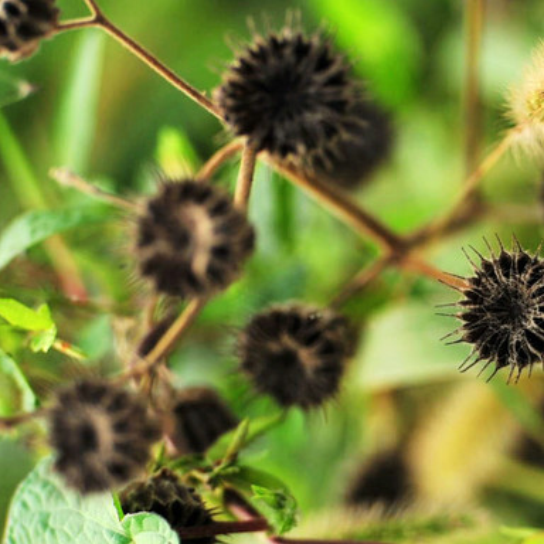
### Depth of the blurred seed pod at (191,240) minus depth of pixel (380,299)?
-0.11 m

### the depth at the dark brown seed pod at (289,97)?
0.24 m

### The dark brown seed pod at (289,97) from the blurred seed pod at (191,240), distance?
0.04 m

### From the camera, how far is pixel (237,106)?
0.24 m

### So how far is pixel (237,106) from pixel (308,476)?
0.14 m

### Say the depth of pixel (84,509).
0.24 m

